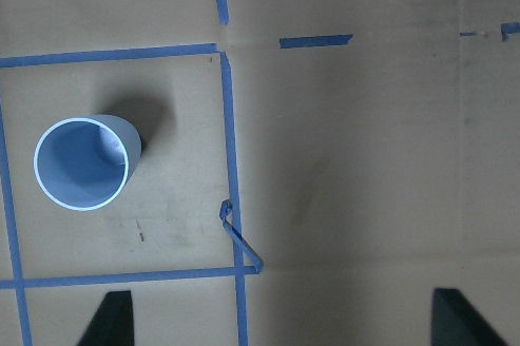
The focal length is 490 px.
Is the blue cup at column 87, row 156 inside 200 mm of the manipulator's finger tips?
nope
